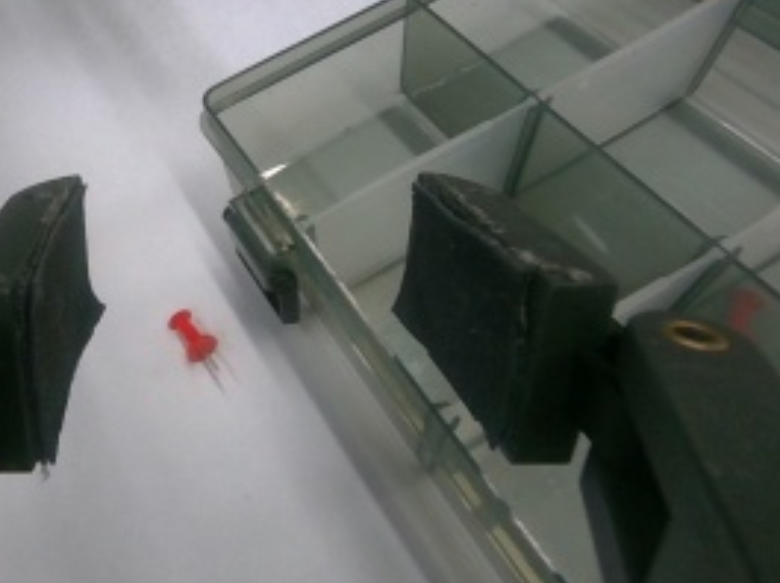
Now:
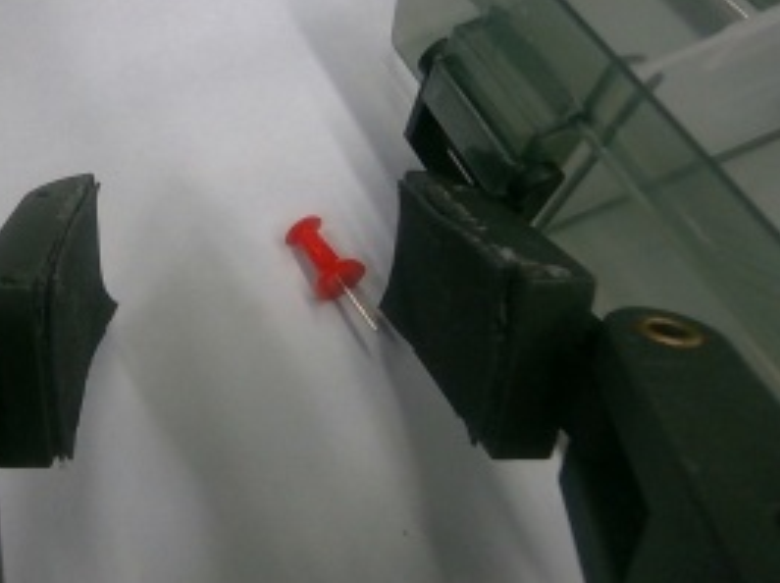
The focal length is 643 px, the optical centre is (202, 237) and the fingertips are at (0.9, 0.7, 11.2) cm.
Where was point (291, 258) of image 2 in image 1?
[174, 337]
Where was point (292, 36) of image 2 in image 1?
[173, 191]
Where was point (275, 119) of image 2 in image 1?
[162, 248]
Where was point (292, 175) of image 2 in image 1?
[172, 283]
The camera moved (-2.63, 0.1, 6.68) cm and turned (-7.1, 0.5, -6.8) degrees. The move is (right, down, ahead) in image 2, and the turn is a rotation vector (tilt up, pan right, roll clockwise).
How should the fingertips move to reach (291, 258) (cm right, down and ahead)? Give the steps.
In image 1: (174, 337)
Lens distortion: small
With the camera's turn undone = (174, 337) rotated by (7.1, -0.5, 6.8) degrees = (162, 252)
Parallax in x = 162 − 291 = -129 px
Pixels from centre = 162 − 202 = -40 px
Depth = (focal length × move right − pixels from centre × move ahead) ÷ parallax = (643 × (-2.63) − (-40) × 6.68) ÷ (-129) = (-1691.09 − (-267.2)) ÷ (-129) = -1423.89 ÷ (-129) = 11.0 cm
Right of the camera = (x − centre x) × depth ÷ focal length = (291 − 202) × 11.0 ÷ 643 = 1.5 cm
Down from the camera = (y − centre y) × depth ÷ focal length = (258 − 237) × 11.0 ÷ 643 = 0.4 cm
From the fingertips = (right, down, depth) − fingertips = (1.5, 0.4, 11.0) − (0.9, 0.7, 11.2) = (0.6, -0.3, -0.2) cm
Would closing now pinch that exact spot? yes
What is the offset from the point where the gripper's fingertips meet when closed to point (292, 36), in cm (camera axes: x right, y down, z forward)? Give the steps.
In image 1: (173, 191)
Lens distortion: small
With the camera's turn undone = (173, 191) rotated by (7.1, -0.5, 6.8) degrees = (177, 106)
Parallax in x = 177 − 292 = -115 px
Pixels from centre = 177 − 202 = -25 px
Depth = (focal length × move right − pixels from centre × move ahead) ÷ parallax = (643 × (-2.63) − (-25) × 6.68) ÷ (-115) = (-1691.09 − (-167)) ÷ (-115) = -1524.09 ÷ (-115) = 13.3 cm
Right of the camera = (x − centre x) × depth ÷ focal length = (292 − 202) × 13.3 ÷ 643 = 1.9 cm
Down from the camera = (y − centre y) × depth ÷ focal length = (36 − 237) × 13.3 ÷ 643 = -4.2 cm
From the fingertips = (right, down, depth) − fingertips = (1.9, -4.2, 13.3) − (0.9, 0.7, 11.2) = (1.0, -4.9, 2.1) cm
Would closing now pinch that exact spot? no
